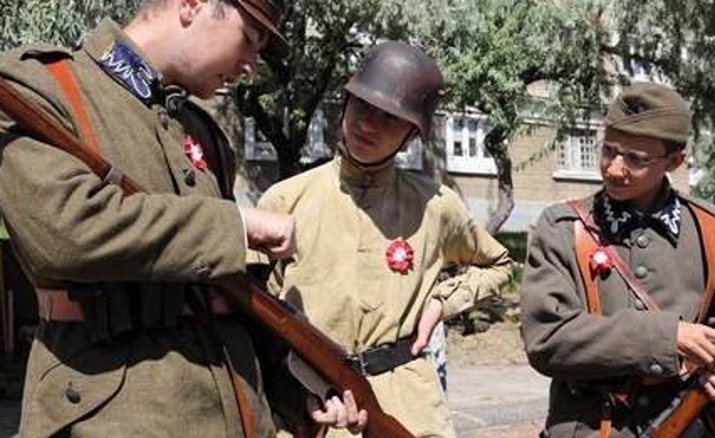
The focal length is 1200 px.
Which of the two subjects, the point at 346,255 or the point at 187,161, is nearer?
the point at 187,161

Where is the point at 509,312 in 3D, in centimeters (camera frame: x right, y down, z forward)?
(228, 141, 1795)

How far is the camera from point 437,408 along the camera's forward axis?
3871 mm

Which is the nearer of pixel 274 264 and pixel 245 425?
pixel 245 425

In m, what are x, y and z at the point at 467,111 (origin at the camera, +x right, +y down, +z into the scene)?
(1.51, -1.48, 16.54)

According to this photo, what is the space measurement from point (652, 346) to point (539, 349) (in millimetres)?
340

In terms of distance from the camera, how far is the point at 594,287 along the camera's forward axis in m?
3.69

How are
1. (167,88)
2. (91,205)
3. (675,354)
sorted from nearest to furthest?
1. (91,205)
2. (167,88)
3. (675,354)

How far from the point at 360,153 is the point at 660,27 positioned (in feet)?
37.2

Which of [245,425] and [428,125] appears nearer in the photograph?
[245,425]

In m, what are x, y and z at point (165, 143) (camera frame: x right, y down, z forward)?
(-0.45, -0.18, 2.80)

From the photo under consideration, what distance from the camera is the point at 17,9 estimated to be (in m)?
8.97

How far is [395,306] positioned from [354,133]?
0.58 meters

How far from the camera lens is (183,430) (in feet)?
8.67

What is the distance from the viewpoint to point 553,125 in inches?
639

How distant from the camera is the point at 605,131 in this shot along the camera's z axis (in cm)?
380

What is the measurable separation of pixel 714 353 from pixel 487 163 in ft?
85.5

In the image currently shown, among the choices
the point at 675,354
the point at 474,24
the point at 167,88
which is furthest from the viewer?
the point at 474,24

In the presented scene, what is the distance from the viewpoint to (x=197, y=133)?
3034mm

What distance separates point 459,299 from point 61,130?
189 centimetres

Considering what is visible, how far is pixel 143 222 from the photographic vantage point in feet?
8.18

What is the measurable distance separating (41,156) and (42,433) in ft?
1.95

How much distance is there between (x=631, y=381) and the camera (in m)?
3.62
